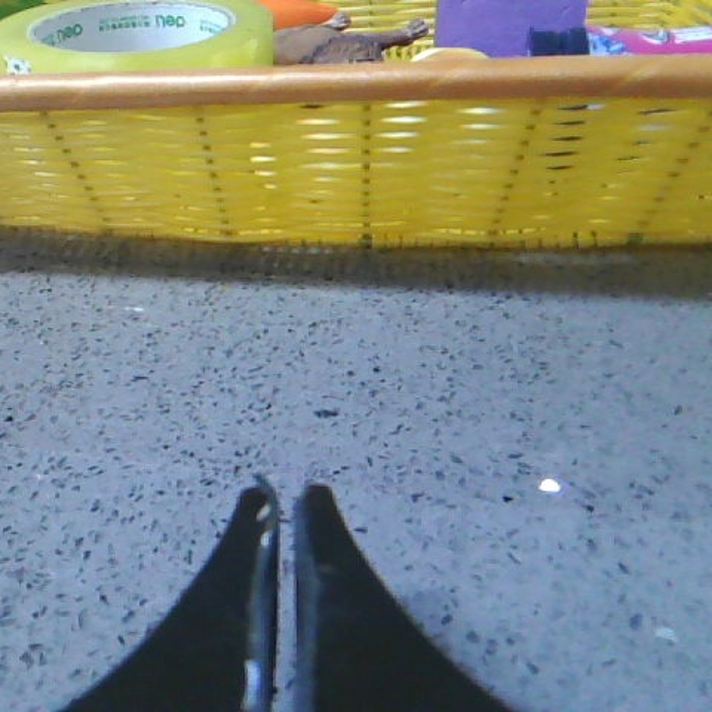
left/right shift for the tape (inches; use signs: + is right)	-2.5
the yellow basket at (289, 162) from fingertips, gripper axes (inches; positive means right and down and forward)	[+0.2, -1.8, +4.6]
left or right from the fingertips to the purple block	right
